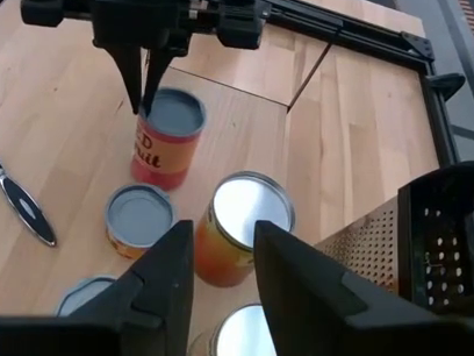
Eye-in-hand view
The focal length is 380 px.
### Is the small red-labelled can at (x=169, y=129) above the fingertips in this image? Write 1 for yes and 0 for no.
1.

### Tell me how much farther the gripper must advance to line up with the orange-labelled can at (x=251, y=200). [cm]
17.7 cm ahead.

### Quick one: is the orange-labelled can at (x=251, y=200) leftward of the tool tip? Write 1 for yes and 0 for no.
0

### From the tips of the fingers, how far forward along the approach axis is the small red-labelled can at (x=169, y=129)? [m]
Something like 0.240 m.

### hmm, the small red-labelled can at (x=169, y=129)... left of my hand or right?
It's left for the small red-labelled can at (x=169, y=129).

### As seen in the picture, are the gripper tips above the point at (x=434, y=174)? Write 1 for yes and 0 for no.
0.

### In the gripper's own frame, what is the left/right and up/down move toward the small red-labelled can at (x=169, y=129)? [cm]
Move the gripper 2.6 cm left and 3.0 cm down.

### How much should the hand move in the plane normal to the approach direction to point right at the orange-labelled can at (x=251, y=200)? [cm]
In gripper coordinates, pointing the fingers straight at the orange-labelled can at (x=251, y=200) calls for a shift of 4.1 cm right and 7.1 cm down.

